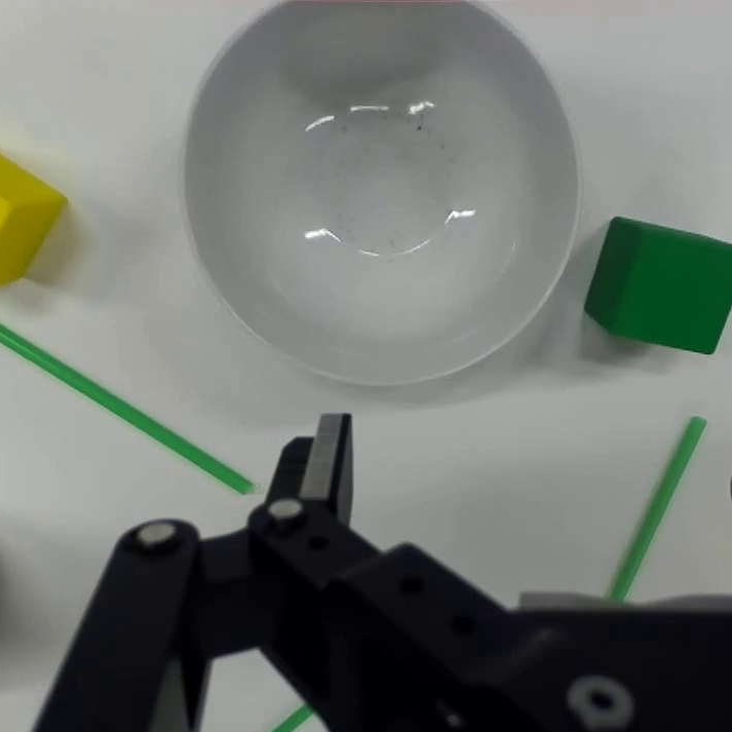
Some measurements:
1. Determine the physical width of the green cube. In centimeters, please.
6.3 centimeters
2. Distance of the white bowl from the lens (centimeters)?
34.5 centimeters
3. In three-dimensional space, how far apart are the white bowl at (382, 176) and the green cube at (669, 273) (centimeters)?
13.5 centimeters
